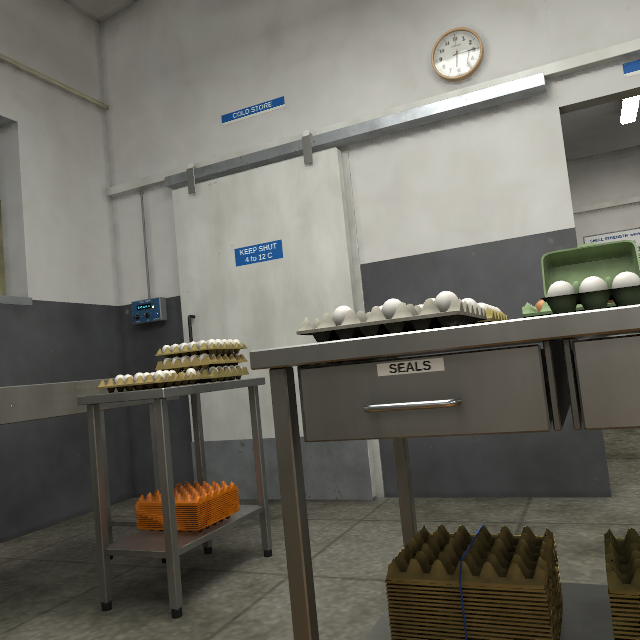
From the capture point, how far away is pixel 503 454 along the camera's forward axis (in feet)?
10.886

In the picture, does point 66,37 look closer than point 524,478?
No

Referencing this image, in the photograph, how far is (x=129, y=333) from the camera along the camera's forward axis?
446.0cm

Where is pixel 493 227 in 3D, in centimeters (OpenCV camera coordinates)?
(98.5, -52.5, 338.1)

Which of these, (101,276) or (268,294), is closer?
(268,294)

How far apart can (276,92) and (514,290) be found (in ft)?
6.735

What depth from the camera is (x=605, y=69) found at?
3.165 meters

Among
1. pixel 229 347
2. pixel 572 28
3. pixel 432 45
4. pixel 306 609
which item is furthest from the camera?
pixel 432 45

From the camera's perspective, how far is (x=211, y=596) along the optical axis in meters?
2.250

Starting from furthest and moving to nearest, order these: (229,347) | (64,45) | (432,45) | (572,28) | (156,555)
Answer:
1. (64,45)
2. (432,45)
3. (572,28)
4. (229,347)
5. (156,555)

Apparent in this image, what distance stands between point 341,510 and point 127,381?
5.436 ft

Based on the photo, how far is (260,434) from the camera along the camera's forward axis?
271.2cm

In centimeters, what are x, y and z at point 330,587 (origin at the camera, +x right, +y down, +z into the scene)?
(3.9, 99.8, 222.1)

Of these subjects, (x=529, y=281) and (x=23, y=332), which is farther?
(x=23, y=332)

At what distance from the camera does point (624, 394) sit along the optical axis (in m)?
0.823

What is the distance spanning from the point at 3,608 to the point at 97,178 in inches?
121.53

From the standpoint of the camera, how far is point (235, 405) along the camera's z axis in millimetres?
3939

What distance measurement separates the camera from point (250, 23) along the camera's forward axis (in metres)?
4.102

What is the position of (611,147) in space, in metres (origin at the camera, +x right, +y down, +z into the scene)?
(3.205, -1.896, 6.547)

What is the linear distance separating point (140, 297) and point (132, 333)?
0.277 metres

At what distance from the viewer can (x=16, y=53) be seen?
12.916ft

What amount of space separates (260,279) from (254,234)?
30.3cm

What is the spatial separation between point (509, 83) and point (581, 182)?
13.258 ft
